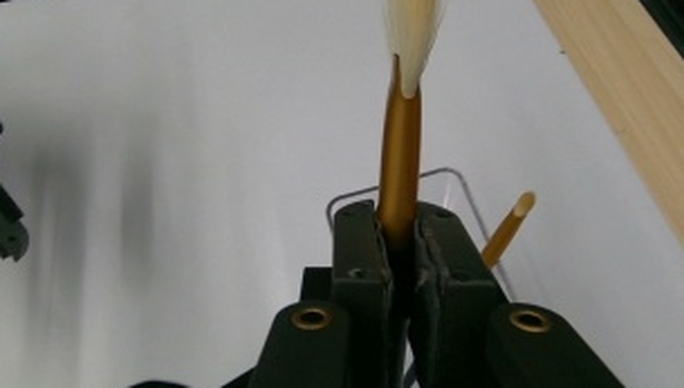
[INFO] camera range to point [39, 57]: 16.0 inches
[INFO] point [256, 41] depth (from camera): 15.7 inches
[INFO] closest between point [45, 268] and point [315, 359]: Point [315, 359]
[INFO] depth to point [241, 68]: 15.2 inches
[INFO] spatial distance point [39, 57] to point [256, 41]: 7.2 inches
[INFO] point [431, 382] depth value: 3.0 inches
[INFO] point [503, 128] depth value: 13.7 inches
